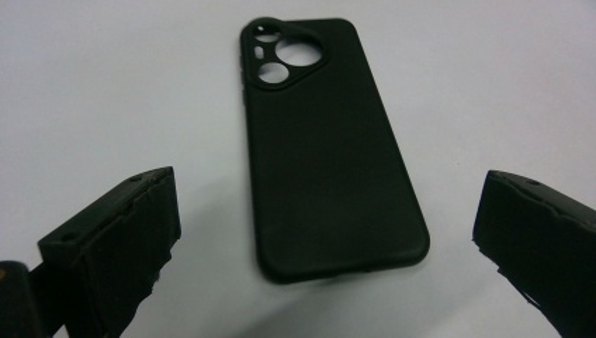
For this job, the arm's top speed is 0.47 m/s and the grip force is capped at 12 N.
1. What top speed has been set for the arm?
The arm's top speed is set to 0.47 m/s.
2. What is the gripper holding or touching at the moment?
Nothing
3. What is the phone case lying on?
The phone case is lying on a plain white surface.
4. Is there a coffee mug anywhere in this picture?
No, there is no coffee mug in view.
5. Work out how far the spot at pixel (166,57) is from the case at pixel (326,141).
12.0 cm
